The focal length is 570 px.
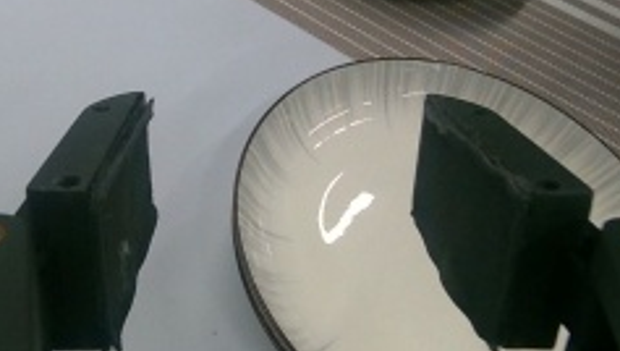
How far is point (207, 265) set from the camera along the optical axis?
24.4 cm

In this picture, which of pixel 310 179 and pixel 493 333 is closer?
pixel 493 333

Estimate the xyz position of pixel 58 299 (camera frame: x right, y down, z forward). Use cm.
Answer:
(-3.6, 1.8, 7.8)

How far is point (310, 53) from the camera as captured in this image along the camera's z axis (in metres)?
0.34

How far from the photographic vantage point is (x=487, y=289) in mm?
89

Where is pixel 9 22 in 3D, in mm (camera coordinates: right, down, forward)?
(-175, -89, 308)

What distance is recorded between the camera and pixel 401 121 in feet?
0.95

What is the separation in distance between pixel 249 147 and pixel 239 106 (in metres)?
0.07

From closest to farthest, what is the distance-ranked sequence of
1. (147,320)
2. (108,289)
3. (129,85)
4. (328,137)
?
(108,289), (147,320), (328,137), (129,85)

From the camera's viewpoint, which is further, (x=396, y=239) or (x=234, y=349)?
(x=396, y=239)

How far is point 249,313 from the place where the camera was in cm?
23.6

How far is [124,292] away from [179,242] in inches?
6.40

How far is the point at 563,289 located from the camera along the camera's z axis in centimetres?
8.6

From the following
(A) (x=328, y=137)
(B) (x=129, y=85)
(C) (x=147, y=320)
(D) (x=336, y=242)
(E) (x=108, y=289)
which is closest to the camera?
(E) (x=108, y=289)

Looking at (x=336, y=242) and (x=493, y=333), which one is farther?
(x=336, y=242)

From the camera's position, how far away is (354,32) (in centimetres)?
35.3

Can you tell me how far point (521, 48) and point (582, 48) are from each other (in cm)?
4.3

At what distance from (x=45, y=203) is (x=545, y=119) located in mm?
260

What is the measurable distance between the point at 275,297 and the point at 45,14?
225 mm

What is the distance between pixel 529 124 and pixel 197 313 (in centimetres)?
18.1

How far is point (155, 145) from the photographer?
0.28 m

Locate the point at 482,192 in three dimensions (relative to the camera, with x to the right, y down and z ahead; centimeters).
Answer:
(2.6, 0.2, 9.0)

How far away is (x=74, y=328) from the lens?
0.262 feet
